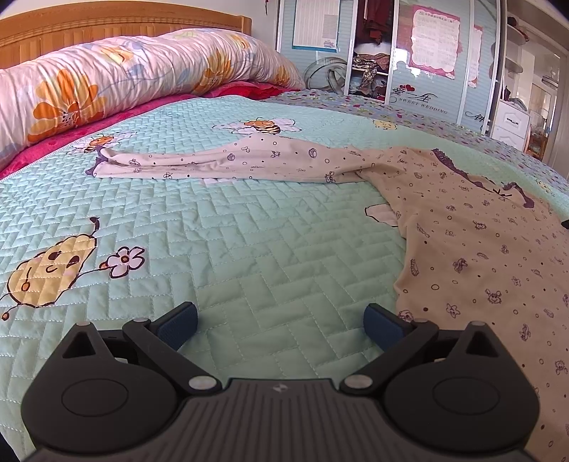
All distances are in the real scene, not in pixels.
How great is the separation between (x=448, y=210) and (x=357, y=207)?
0.369ft

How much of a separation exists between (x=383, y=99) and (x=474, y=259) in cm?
234.9

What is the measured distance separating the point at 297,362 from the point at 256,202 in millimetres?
163

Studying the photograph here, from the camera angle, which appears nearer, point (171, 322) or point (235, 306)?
point (171, 322)

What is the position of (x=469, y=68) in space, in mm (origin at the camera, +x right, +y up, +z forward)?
(1595, 1455, 1413)

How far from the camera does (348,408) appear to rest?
49mm

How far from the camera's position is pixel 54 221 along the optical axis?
7.77 inches

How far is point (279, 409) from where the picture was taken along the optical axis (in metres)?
0.050

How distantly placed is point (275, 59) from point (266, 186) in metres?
1.071

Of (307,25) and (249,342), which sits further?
(307,25)

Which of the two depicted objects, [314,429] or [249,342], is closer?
[314,429]

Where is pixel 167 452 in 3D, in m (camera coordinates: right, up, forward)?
(-0.021, -0.040, 0.034)

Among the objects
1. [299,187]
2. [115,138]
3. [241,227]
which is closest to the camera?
[241,227]

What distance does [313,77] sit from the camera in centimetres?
205.1

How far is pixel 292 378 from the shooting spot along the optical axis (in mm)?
110

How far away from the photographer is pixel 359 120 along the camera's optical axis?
2.189 feet

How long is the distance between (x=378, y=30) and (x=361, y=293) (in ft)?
8.441

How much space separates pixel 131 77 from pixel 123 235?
511 mm

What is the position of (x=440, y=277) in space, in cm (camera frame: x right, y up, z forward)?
(11.7, -2.6, 16.6)

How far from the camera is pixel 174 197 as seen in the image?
0.797 ft

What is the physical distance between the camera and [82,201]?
23.2 centimetres

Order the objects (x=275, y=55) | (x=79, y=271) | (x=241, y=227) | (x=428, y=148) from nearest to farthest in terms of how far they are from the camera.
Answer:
1. (x=79, y=271)
2. (x=241, y=227)
3. (x=428, y=148)
4. (x=275, y=55)

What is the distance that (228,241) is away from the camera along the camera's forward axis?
194 millimetres
